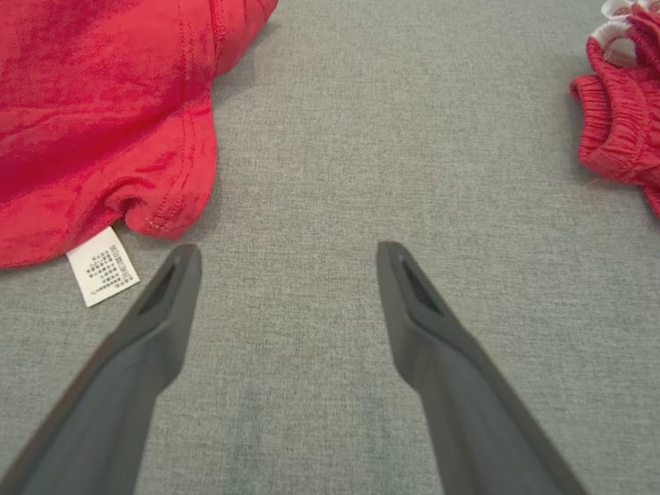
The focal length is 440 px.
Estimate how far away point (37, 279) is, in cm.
20.9
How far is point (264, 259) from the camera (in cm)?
20.8
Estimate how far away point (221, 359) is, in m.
0.187
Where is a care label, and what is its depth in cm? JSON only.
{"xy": [103, 266], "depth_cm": 20.8}
